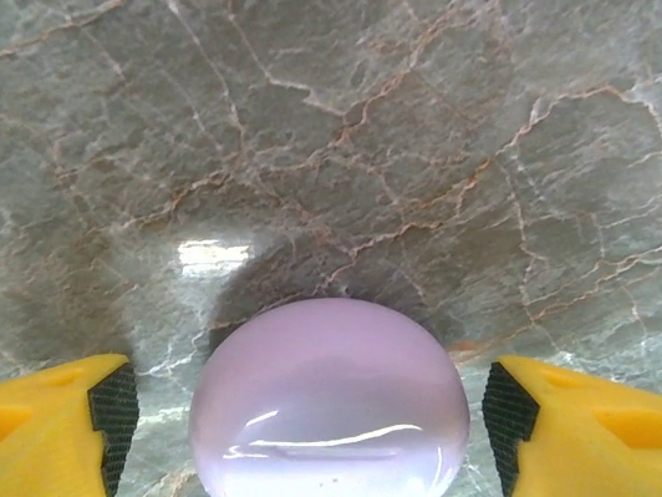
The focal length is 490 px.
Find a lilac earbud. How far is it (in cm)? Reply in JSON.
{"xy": [332, 397], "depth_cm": 7.6}
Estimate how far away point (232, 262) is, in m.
0.085
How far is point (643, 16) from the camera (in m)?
0.070
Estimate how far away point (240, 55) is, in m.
0.070
